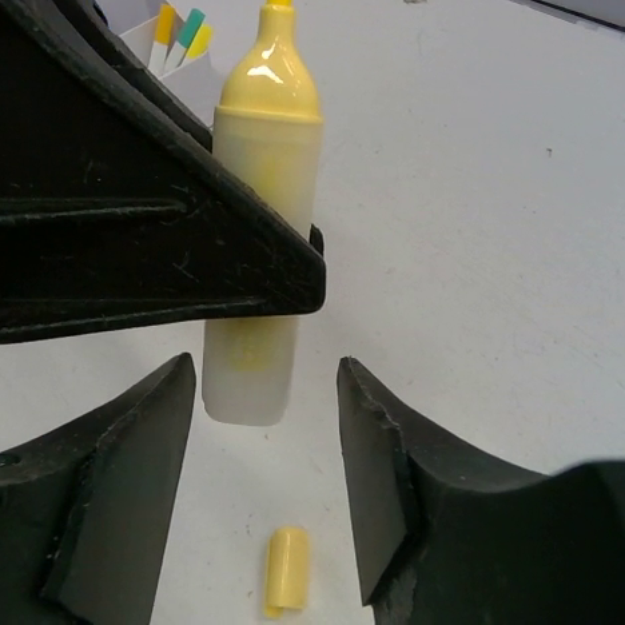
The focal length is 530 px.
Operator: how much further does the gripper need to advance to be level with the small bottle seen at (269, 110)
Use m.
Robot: 0.016 m
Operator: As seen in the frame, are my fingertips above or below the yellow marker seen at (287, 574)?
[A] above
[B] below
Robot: A
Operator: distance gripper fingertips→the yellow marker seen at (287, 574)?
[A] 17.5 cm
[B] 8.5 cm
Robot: A
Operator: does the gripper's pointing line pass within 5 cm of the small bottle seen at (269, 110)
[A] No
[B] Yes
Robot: A
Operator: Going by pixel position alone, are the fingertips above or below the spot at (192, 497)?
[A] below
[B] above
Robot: B
